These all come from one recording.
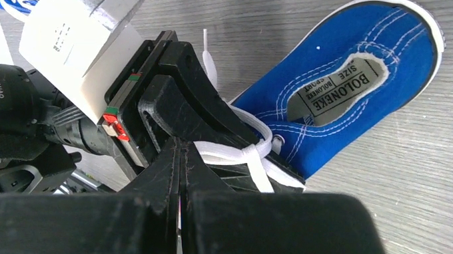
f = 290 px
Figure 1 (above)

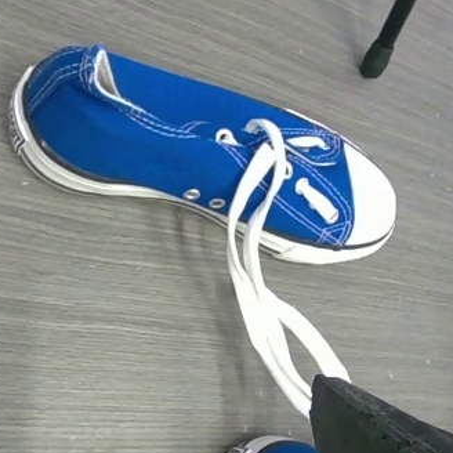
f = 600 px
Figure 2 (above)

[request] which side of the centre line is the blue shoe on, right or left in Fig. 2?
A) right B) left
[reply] B) left
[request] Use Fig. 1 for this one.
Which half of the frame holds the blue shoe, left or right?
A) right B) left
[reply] A) right
